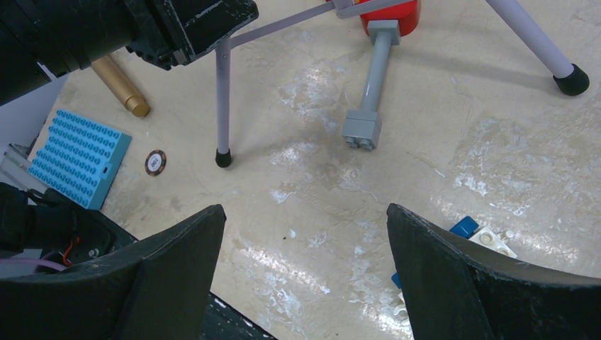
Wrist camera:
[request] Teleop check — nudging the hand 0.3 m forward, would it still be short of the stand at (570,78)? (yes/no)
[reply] no
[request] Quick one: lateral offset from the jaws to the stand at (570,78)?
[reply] right 0.23 m
